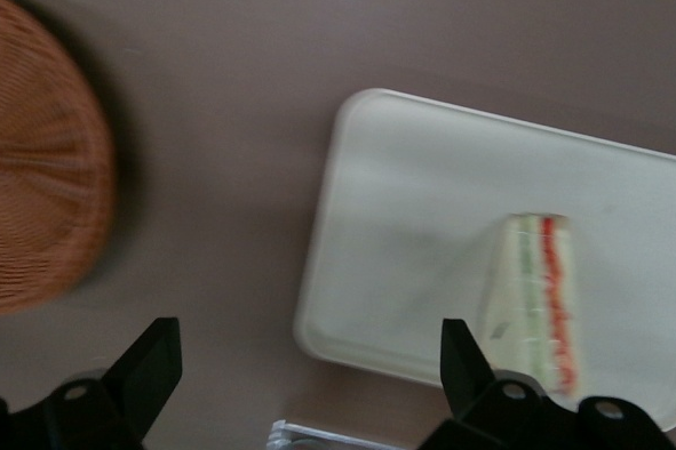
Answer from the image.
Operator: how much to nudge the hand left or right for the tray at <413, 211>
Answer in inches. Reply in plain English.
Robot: Best guess: 2.8 inches right.
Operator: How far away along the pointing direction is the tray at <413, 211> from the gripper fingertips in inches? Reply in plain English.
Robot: 9.0 inches ahead.
